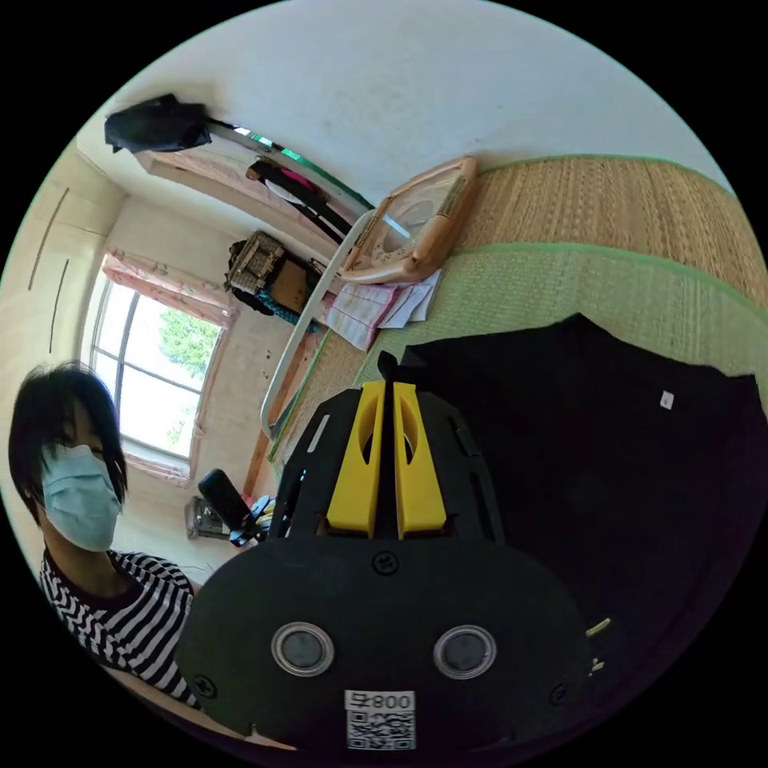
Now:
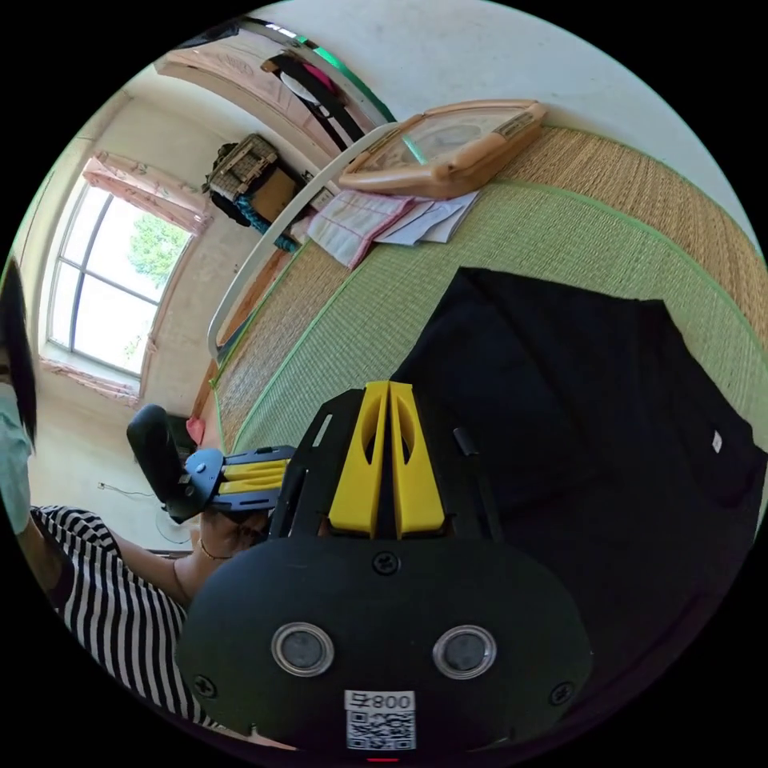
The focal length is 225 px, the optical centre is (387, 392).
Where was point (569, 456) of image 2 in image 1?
[526, 446]
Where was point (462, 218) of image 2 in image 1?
[433, 296]
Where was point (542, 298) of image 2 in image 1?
[489, 345]
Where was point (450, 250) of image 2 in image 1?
[428, 325]
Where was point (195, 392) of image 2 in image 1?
[245, 472]
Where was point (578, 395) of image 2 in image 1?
[524, 404]
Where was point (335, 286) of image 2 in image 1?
[357, 367]
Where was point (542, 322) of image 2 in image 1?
[491, 362]
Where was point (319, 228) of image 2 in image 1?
[336, 319]
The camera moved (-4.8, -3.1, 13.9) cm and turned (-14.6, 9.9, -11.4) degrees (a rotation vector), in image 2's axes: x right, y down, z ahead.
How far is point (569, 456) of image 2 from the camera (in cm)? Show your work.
Same point in image 1: (526, 446)
Lens distortion: too large to triangulate
Depth ≈ 17.2 cm
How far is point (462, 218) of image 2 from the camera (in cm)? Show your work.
Same point in image 1: (433, 296)
Lens distortion: too large to triangulate
Depth ≈ 30.4 cm
